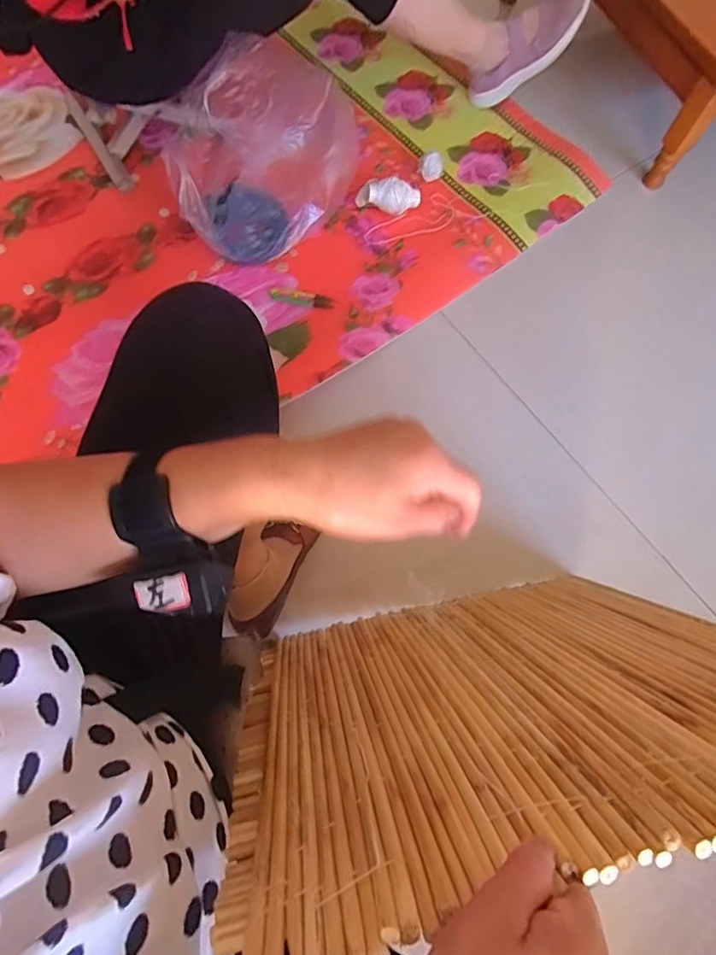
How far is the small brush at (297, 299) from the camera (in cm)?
90.6
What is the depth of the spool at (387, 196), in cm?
95.3
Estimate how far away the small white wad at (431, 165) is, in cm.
98.0
